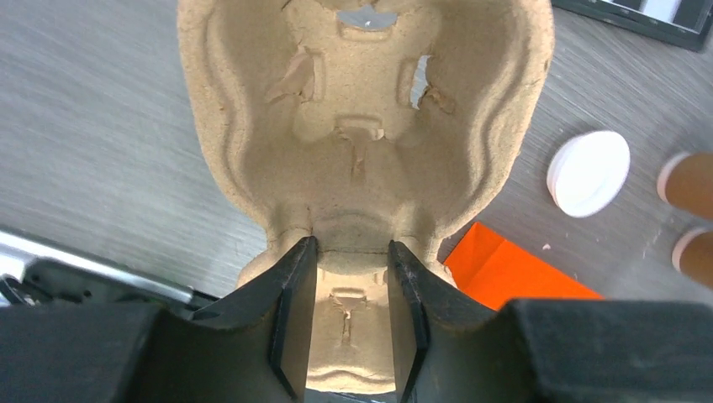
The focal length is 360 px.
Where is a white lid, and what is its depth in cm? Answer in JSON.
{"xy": [588, 172], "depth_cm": 38.3}
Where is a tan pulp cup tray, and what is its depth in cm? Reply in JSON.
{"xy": [350, 168], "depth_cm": 14.4}
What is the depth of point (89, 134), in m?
0.29
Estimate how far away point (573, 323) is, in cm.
3.3
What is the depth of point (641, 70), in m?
0.37
